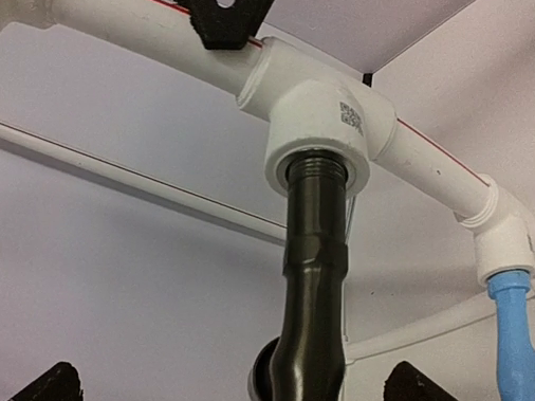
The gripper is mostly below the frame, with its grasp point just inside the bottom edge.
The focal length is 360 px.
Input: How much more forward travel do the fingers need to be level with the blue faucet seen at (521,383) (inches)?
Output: 0.4 in
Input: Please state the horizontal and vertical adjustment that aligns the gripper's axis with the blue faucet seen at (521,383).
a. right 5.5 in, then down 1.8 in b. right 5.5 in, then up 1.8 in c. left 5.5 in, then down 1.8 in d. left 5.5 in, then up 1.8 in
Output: a
